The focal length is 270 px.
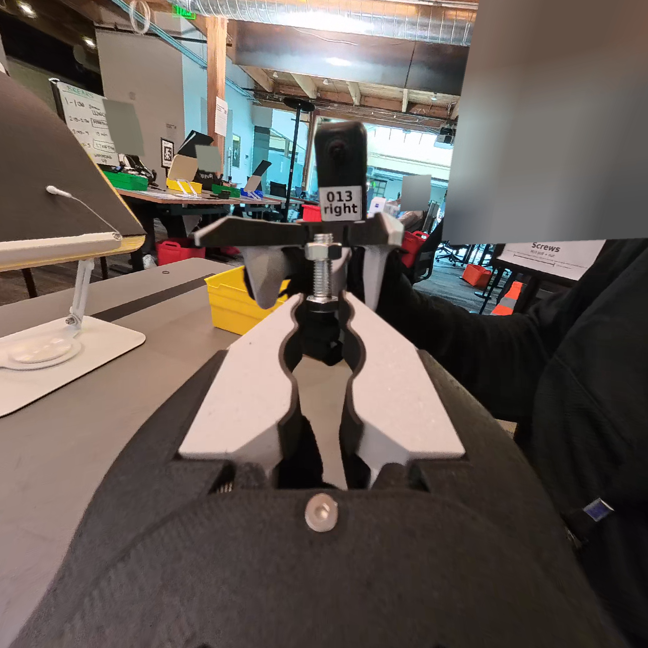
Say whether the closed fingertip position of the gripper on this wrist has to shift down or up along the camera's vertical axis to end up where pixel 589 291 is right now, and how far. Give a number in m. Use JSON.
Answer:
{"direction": "up", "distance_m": 0.023}

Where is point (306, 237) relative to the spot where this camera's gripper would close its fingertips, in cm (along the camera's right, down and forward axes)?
(-1.4, -5.1, 5.9)

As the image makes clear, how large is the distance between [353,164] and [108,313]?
56.3 centimetres

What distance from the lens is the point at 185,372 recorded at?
429mm

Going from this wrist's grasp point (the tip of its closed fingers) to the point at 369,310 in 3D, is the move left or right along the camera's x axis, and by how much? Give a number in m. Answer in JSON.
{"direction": "right", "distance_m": 0.019}

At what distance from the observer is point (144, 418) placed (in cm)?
34.0

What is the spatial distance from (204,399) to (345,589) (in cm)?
5.4

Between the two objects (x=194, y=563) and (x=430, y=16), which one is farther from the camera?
(x=430, y=16)

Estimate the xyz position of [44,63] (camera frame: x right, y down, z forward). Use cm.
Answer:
(-509.0, -474.5, 495.5)

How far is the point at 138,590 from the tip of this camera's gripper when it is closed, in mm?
127

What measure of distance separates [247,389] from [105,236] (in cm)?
45.0

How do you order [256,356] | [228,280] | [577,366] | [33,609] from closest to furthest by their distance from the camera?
[256,356], [33,609], [577,366], [228,280]

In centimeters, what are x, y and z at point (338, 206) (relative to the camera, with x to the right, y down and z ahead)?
(1.3, -11.1, 25.6)

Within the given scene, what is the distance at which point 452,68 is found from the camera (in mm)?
3284

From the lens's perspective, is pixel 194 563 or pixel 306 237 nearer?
pixel 194 563

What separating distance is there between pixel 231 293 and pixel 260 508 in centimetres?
49.4

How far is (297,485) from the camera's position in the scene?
0.295 meters

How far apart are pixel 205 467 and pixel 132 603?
0.022 meters

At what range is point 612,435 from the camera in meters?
0.205

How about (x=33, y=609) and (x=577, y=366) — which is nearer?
(x=33, y=609)

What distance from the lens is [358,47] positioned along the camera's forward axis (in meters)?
3.457

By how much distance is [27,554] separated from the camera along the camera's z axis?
212mm

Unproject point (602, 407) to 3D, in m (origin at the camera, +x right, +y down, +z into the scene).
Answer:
(0.228, 0.068, 0.222)

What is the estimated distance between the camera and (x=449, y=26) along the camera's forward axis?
2.764 metres

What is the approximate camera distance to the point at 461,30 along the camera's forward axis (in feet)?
9.067

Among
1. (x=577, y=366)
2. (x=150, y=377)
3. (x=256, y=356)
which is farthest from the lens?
(x=150, y=377)

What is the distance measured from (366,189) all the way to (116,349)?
1.488 ft
